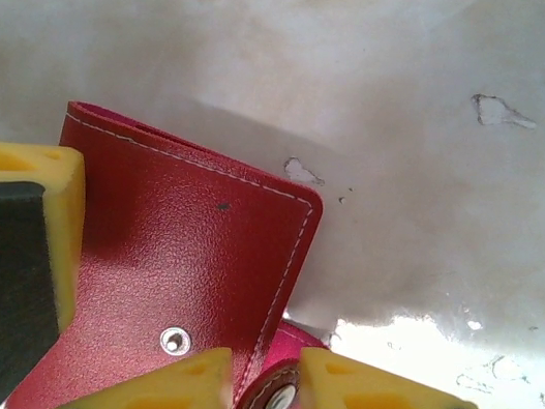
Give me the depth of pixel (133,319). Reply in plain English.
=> Seen from the camera, pixel (133,319) lies at a depth of 110 millimetres.
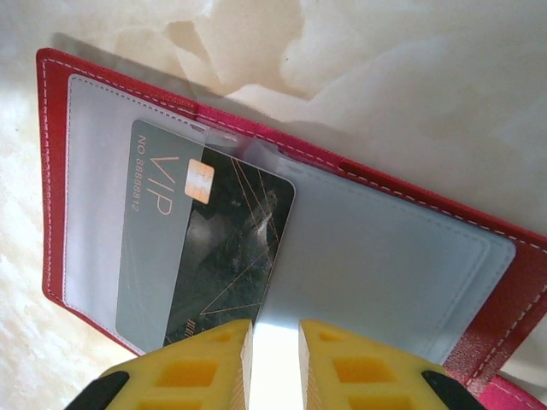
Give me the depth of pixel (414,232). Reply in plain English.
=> Seen from the camera, pixel (414,232) lies at a depth of 80 millimetres.
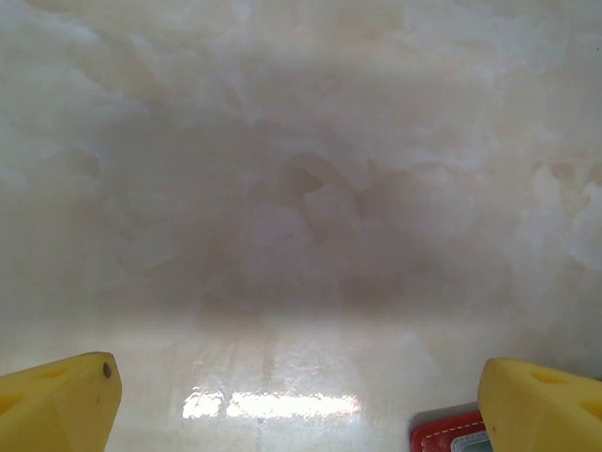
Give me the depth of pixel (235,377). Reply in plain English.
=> Seen from the camera, pixel (235,377) lies at a depth of 131 millimetres.
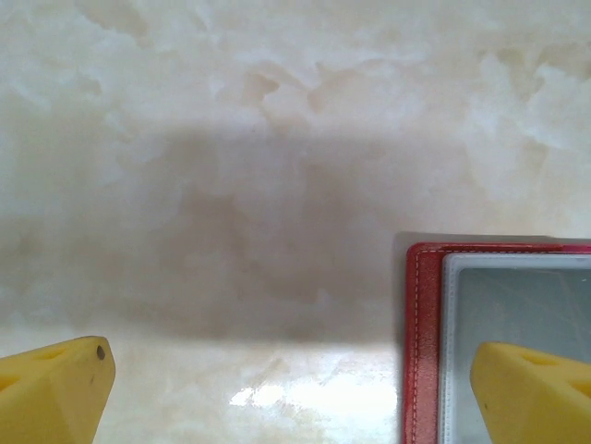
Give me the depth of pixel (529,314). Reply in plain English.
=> Seen from the camera, pixel (529,314) lies at a depth of 139 millimetres.
